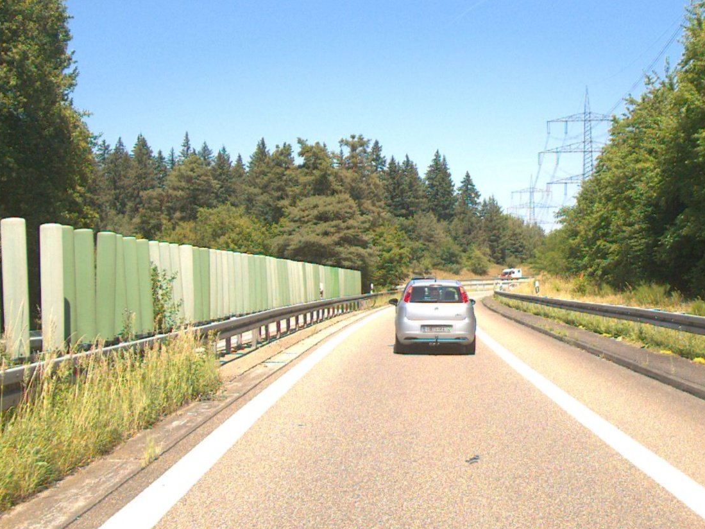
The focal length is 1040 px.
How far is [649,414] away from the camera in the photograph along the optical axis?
38.3 feet

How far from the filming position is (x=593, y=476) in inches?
310

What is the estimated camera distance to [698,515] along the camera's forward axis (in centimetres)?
663

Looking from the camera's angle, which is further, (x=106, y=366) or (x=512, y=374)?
(x=512, y=374)

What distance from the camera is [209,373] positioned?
44.9 feet

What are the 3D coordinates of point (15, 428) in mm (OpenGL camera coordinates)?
(-2458, -1142, -7761)

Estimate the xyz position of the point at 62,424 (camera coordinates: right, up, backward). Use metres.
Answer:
(-2.23, -1.17, -8.18)

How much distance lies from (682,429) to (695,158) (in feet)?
102

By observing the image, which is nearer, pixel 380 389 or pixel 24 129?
pixel 380 389

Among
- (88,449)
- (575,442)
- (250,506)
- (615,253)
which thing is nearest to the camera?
(250,506)

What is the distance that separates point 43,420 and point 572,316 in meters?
26.1

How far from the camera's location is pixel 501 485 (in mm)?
7573

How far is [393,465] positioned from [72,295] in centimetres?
424

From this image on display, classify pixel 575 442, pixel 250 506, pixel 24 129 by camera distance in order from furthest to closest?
1. pixel 24 129
2. pixel 575 442
3. pixel 250 506

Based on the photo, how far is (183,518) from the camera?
655cm

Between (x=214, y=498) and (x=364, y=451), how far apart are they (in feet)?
7.17

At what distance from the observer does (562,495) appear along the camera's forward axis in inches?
289

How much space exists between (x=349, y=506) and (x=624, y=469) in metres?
2.60

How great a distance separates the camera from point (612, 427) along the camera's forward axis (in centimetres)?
1064

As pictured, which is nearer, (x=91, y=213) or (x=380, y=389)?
(x=380, y=389)

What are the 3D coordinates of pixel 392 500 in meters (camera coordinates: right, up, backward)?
(0.28, -1.54, -7.09)

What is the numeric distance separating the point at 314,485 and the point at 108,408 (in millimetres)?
2407

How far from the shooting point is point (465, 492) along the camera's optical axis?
740cm
